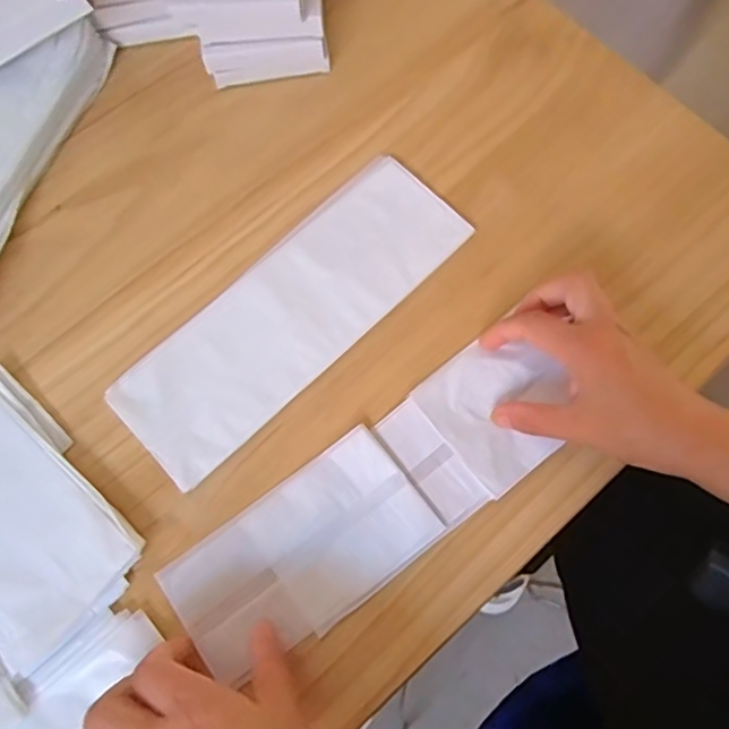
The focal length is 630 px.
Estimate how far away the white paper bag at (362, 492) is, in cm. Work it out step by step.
Edges: (192, 638), (561, 367)
Actual size ≈ 27.6 cm
Size in the image = √((561 - 192)² + (638 - 367)²) = 458 px
Distance from the camera = focal length · actual size / size in the image = 630 · 27.6 / 458 = 38.0 cm
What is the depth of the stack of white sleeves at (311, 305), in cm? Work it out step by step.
Edges: (142, 445), (429, 189)
Actual size ≈ 25.2 cm
Size in the image = √((429 - 142)² + (445 - 189)²) = 385 px
Distance from the camera = focal length · actual size / size in the image = 630 · 25.2 / 385 = 41.2 cm
